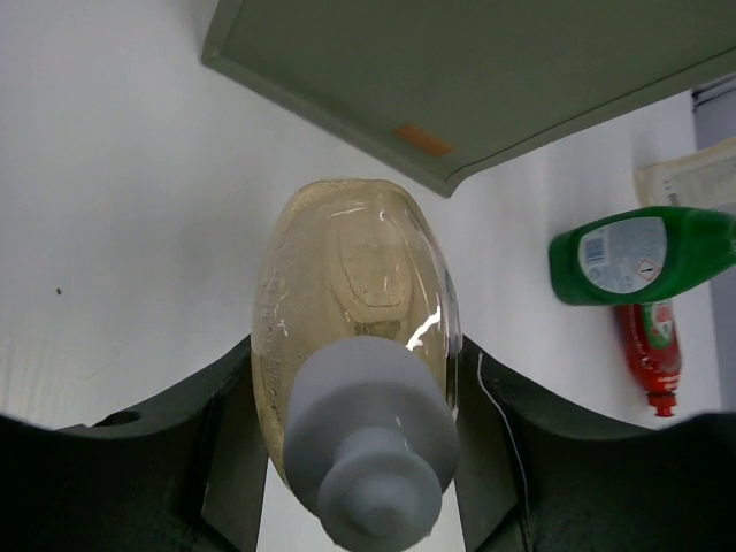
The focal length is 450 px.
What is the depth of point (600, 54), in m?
0.265
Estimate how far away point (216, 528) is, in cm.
8.2
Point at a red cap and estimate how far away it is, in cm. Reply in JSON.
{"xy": [662, 401], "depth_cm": 52.8}
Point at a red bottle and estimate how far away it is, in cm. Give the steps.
Location: (648, 324)
Endpoints: (628, 364), (680, 354)
Apparent size = sqrt((680 - 628)**2 + (364 - 354)**2) = 53 px
Physical size ~ 6.1 cm
Distance = focal length * physical size / apparent size = 450 * 6.1 / 53 = 51.8 cm
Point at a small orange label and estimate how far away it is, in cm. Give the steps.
Location: (409, 132)
Endpoints: (399, 127), (445, 153)
Apparent size = sqrt((445 - 399)**2 + (153 - 127)**2) = 53 px
Physical size ~ 4.7 cm
Distance = focal length * physical size / apparent size = 450 * 4.7 / 53 = 39.9 cm
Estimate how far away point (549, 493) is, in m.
0.063
